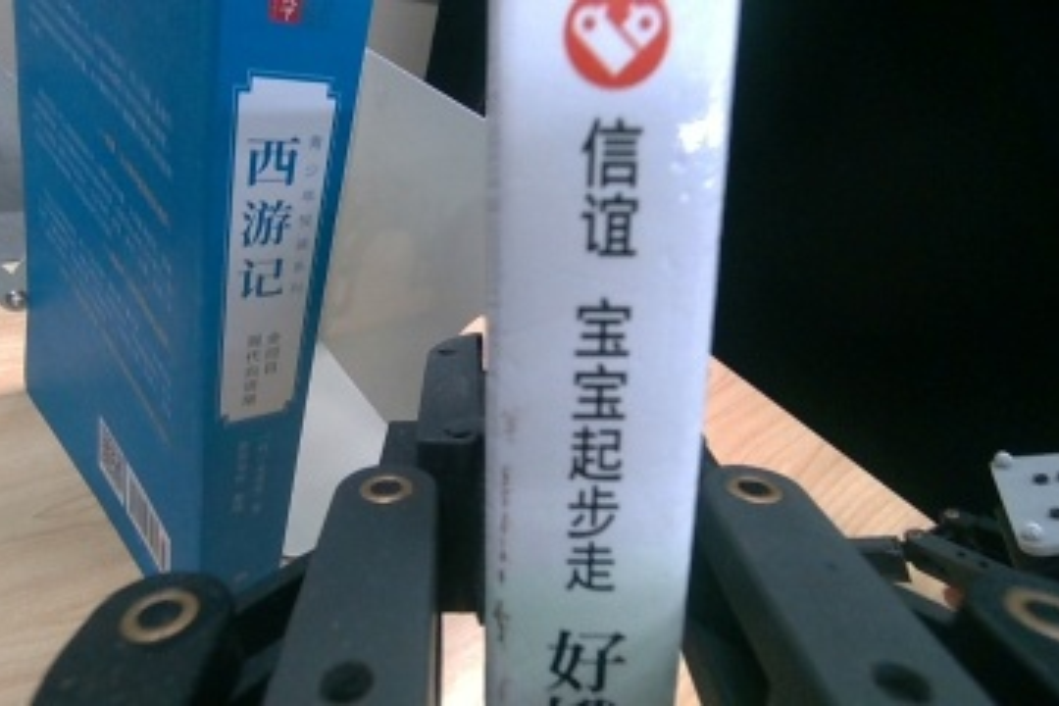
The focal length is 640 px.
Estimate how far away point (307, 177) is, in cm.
13.1
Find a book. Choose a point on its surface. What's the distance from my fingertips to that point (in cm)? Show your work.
Where the fingertips would meet: pixel (523, 395), depth: about 11.4 cm
Book: pixel (607, 66), depth: about 5.0 cm
Ahead = object depth - fingertip depth = 5.0 - 11.4 = -6.4 cm
Right of the fingertips: about 0.1 cm
Down from the fingertips: about -3.0 cm
Straight-line distance = sqrt(ahead^2 + right^2 + down^2) = sqrt((-6.4)^2 + 0.1^2 + (-3.0)^2) = 7.1 cm
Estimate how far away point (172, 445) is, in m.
0.181
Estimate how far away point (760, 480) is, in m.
0.074
